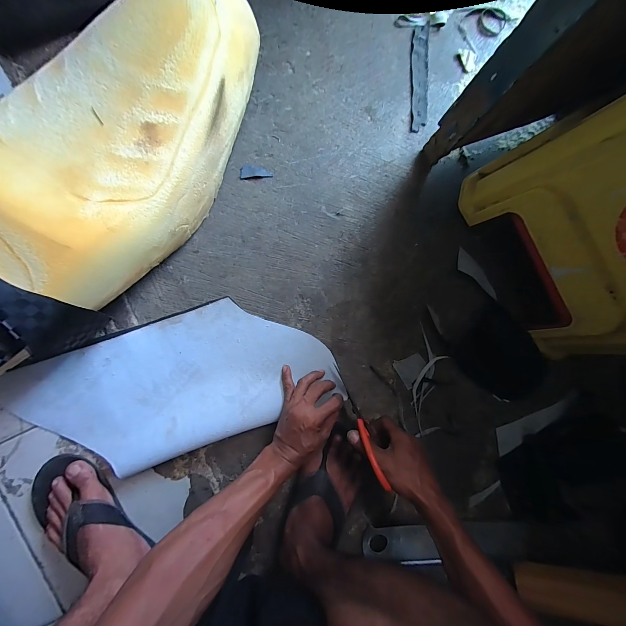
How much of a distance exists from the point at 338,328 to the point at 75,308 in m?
0.39

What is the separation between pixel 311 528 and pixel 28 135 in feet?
2.19

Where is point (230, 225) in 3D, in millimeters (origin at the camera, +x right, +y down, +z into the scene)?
(-146, -154, 513)

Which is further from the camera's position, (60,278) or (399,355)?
(399,355)

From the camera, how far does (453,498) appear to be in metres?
0.53

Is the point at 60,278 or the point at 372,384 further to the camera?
the point at 372,384

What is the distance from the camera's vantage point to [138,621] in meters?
0.25

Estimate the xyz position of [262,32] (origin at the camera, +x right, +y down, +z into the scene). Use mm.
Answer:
(-88, -489, 506)

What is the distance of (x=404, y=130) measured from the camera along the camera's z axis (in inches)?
21.28

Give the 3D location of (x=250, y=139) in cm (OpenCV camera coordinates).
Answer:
(-11.0, -30.7, 51.4)

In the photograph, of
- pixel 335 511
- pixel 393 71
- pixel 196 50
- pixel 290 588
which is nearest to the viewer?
pixel 290 588

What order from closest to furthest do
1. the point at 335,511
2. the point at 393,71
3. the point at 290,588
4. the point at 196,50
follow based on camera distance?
the point at 290,588 < the point at 196,50 < the point at 335,511 < the point at 393,71

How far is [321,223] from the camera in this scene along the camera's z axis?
528mm

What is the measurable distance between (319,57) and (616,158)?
476 millimetres

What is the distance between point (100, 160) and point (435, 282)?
546 mm

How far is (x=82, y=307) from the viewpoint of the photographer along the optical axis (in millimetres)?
394

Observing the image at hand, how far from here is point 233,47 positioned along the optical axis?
40.6 centimetres

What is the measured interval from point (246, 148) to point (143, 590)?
0.60 metres

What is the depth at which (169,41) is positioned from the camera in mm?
373

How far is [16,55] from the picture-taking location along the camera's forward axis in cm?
47.2

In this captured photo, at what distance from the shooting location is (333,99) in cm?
52.6

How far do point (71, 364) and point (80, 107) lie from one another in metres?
0.37
